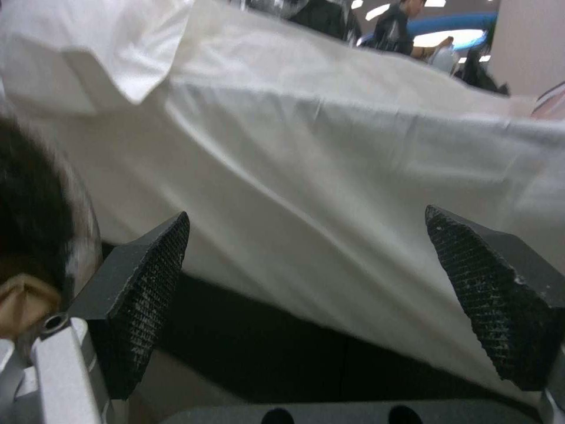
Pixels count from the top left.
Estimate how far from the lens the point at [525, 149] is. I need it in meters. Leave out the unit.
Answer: 0.247
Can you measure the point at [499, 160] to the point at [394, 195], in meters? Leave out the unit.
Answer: 0.092
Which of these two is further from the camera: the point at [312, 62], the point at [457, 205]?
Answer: point at [312, 62]
